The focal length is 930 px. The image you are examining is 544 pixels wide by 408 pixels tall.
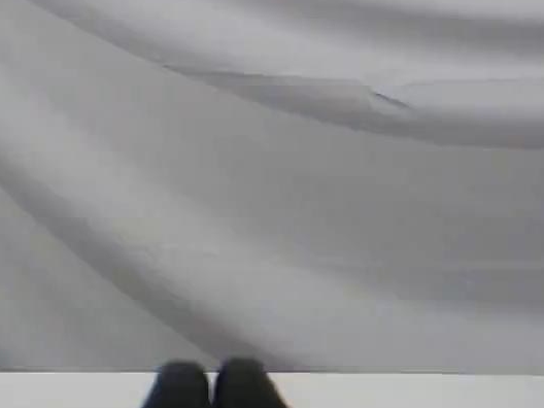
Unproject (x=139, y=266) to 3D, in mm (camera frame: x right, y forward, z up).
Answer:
(-179, 1244, -84)

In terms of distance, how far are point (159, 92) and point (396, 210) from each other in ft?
1.168

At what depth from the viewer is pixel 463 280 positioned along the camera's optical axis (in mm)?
1333

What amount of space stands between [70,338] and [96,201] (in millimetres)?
201

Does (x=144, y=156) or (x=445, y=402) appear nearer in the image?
(x=445, y=402)

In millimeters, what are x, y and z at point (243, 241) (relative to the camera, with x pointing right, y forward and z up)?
(-38, 1252, -51)

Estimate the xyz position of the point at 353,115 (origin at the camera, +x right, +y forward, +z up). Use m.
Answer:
(0.104, 1.192, 0.112)

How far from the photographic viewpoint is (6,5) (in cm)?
114.0

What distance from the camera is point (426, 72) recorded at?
1.172 metres

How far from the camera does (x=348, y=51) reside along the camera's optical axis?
116.0cm

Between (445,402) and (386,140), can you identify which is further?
(386,140)

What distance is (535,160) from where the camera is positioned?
126.4cm

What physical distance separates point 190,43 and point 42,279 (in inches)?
14.94

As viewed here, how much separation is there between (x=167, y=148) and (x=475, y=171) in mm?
410

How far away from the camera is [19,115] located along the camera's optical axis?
118.0cm

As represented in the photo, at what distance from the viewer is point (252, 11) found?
1.141m

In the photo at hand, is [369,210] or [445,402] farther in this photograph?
[369,210]

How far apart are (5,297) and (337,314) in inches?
18.12

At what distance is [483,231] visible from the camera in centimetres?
130.3

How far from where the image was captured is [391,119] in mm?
1197

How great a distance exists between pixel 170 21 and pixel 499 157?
0.468 metres
